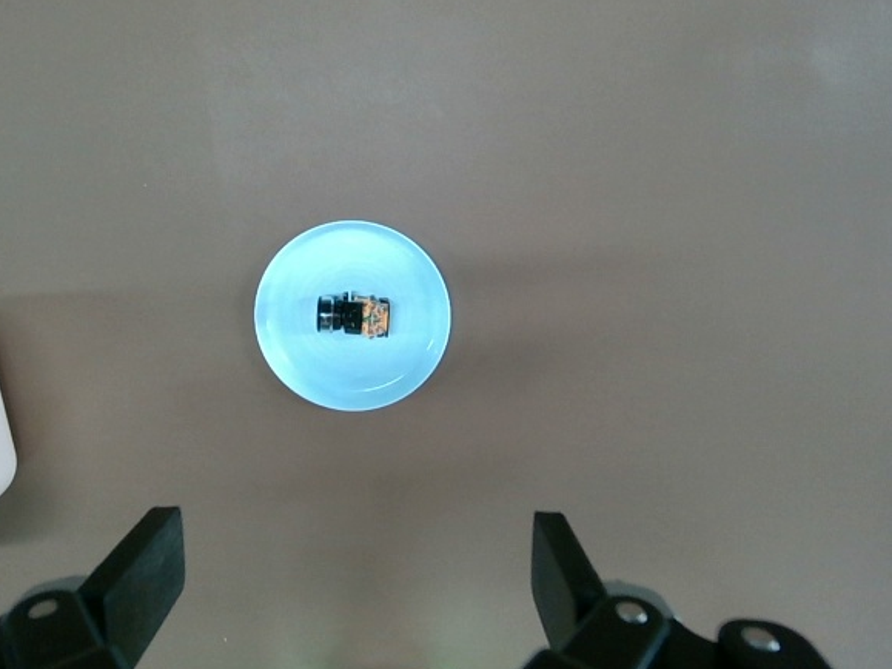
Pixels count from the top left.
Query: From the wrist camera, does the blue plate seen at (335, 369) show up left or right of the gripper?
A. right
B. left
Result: B.
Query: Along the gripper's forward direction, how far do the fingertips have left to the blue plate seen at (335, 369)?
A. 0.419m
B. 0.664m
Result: A.
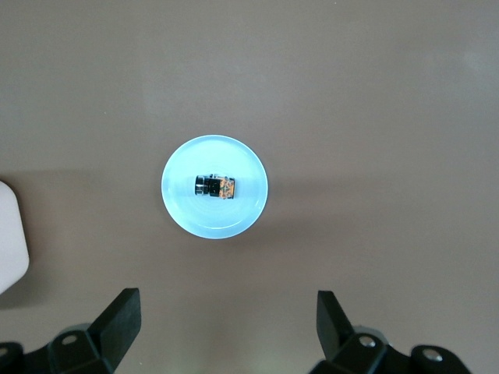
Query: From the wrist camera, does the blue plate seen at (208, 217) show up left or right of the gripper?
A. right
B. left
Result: B.
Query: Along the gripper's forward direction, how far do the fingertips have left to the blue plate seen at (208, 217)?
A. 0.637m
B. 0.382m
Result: B.
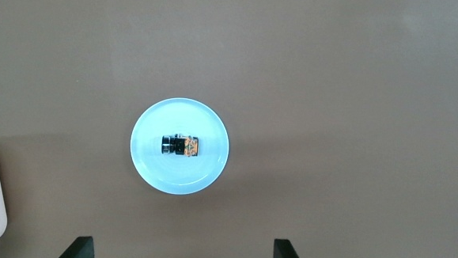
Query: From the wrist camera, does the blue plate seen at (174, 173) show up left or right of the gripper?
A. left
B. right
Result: A.
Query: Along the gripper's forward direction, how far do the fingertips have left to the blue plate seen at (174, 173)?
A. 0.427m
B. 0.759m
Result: A.
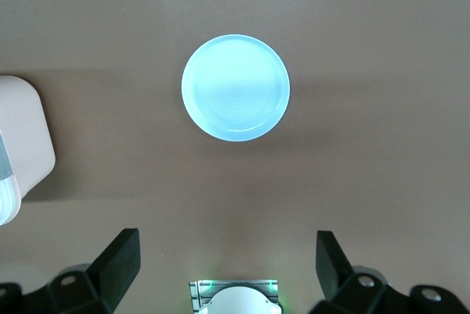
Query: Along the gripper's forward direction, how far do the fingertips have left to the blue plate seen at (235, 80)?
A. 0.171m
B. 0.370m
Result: B.
